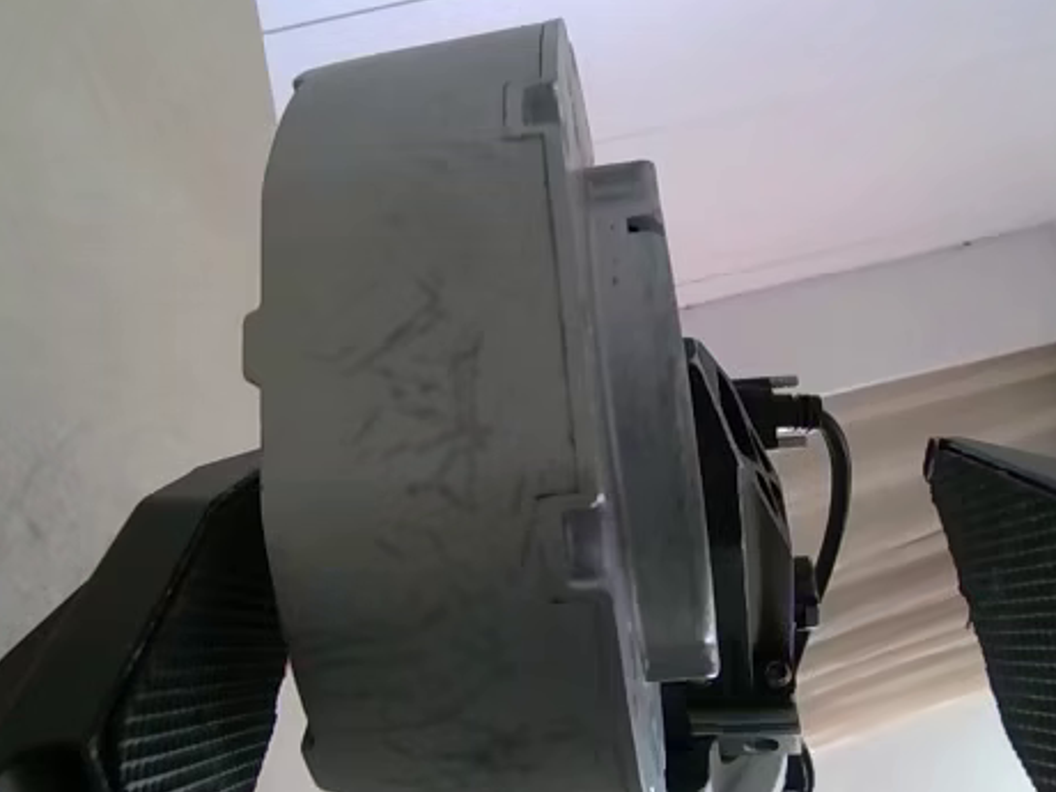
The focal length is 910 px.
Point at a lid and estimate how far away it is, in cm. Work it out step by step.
Pixel: (646, 432)
Edge pixels: (620, 166), (682, 681)
Apparent span = sqrt((682 - 620)^2 + (681 - 166)^2) = 519 px
Real span ≈ 5.1 cm
Distance from the camera = focal length * real span / apparent span = 910 * 5.1 / 519 = 8.9 cm
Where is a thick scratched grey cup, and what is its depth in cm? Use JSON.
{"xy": [428, 455], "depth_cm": 7.4}
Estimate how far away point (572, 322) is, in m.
0.075
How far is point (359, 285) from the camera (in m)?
0.078
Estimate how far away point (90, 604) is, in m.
0.065
